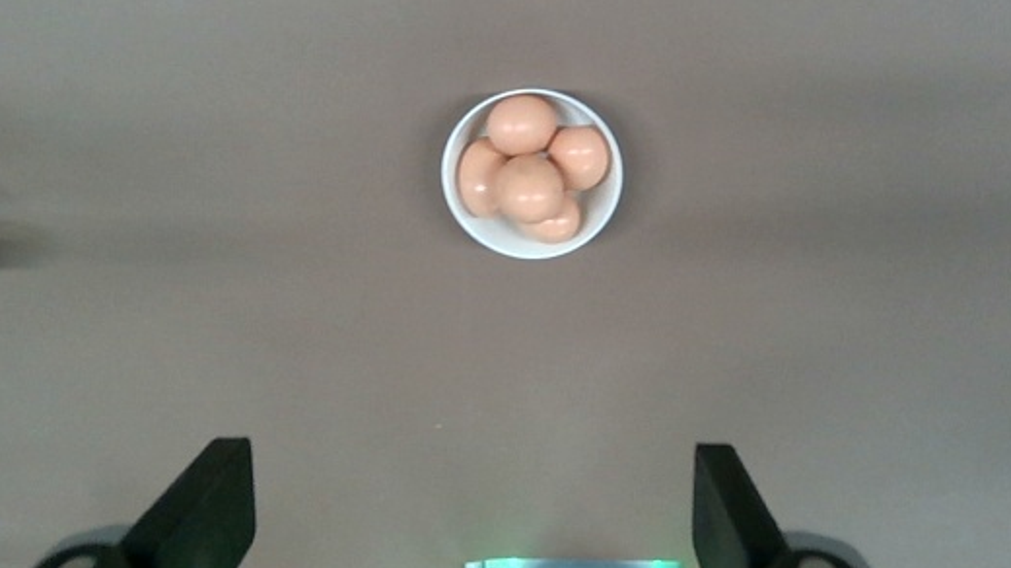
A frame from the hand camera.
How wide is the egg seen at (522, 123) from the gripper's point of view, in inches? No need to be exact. 2
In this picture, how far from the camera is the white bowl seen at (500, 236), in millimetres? 521
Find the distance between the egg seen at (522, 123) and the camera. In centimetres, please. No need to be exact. 48
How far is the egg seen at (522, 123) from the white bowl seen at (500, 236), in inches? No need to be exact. 3
